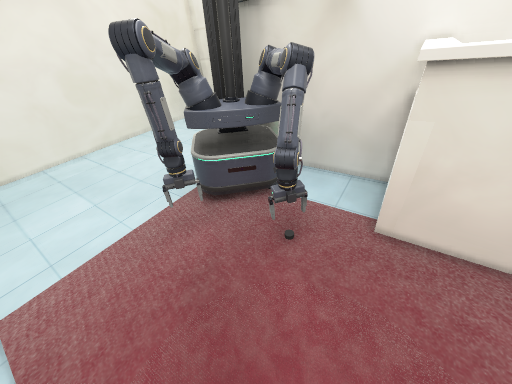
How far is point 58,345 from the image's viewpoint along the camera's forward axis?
0.597 metres

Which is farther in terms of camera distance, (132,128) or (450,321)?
(132,128)

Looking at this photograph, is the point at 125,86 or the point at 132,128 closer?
the point at 125,86

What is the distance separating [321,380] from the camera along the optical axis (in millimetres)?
481

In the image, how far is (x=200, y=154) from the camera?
989mm

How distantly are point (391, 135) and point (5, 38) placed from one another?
98.38 inches

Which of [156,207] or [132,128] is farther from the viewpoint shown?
[132,128]

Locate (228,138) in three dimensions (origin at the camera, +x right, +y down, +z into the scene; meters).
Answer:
(-0.153, -0.298, 1.164)

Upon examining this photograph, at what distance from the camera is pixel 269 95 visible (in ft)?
3.170

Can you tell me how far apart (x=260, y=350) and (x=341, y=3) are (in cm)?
127.1

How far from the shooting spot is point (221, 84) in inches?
43.89

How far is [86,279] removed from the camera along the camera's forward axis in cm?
77.4

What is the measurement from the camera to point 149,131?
2368mm

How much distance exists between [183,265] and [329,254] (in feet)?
1.772

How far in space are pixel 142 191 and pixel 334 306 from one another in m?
1.208

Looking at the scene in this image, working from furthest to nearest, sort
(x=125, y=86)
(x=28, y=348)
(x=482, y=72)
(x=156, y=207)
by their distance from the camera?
1. (x=125, y=86)
2. (x=156, y=207)
3. (x=28, y=348)
4. (x=482, y=72)

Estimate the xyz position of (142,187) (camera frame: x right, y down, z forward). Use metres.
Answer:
(-0.727, -0.029, 1.341)

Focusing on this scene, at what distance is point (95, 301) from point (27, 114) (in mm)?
1763

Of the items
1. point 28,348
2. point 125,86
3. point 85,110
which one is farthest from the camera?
point 125,86

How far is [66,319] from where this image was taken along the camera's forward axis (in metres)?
0.657

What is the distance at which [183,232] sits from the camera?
36.55 inches

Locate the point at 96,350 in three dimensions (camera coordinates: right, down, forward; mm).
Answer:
(-440, 437, 577)

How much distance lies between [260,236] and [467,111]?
2.353 feet
